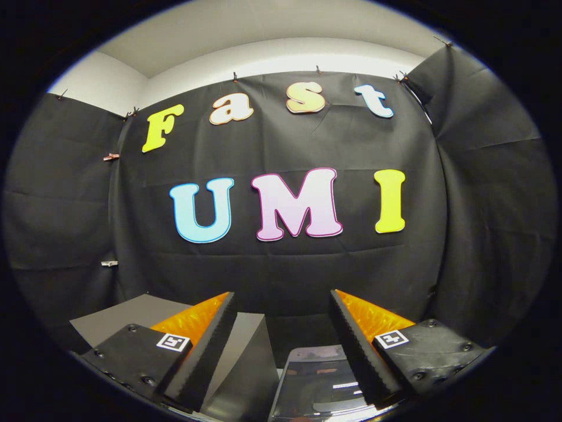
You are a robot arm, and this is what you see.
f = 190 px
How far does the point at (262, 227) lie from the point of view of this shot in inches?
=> 25.6 inches
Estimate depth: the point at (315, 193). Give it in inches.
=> 24.9 inches
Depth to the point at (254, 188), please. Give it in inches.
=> 25.9 inches
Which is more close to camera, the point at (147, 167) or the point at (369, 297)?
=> The point at (369, 297)
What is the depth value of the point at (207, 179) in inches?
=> 26.6 inches
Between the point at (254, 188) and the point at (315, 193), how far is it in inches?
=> 8.2 inches
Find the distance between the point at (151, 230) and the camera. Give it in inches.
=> 27.9 inches
